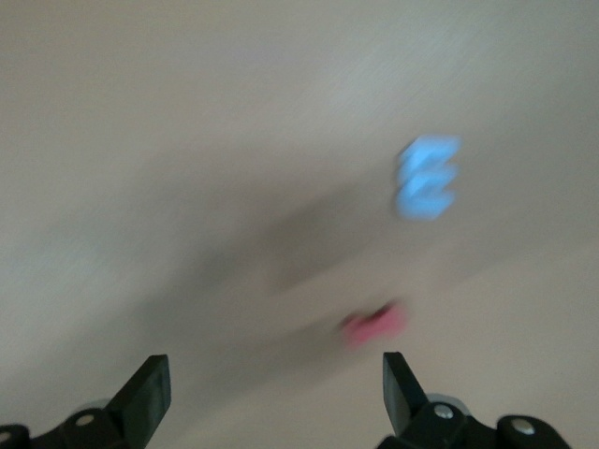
Q1. Please report the distance between the lens and point (468, 175).
A1. About 19.7 cm.

Q2. Report the depth value at point (413, 278).
A2. About 20.9 cm.

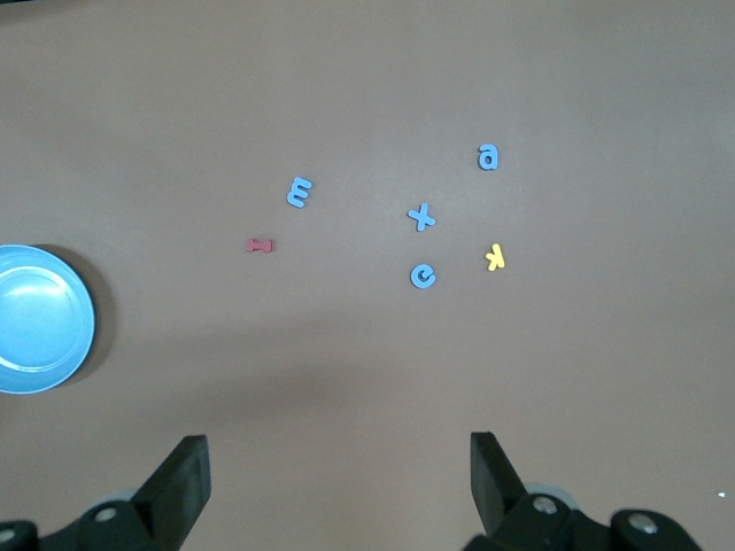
Q3. Please report the distance between the lens and point (223, 55).
A3. About 58.2 cm.

Q4. Report the depth value at point (169, 344).
A4. About 60.6 cm.

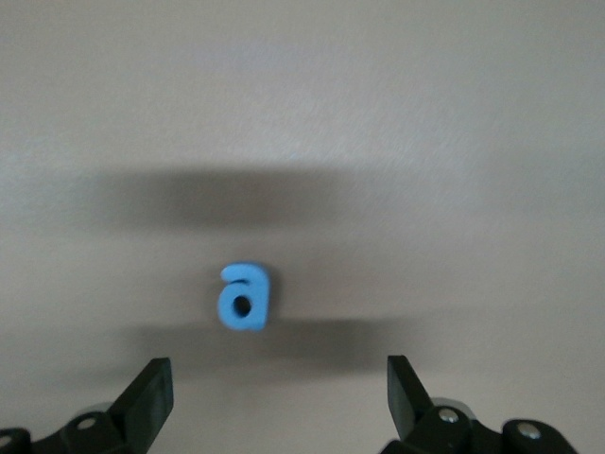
Q5. Please report the distance between the lens and point (266, 59).
A5. About 16.7 cm.

Q6. Report the depth value at point (563, 418).
A6. About 19.5 cm.

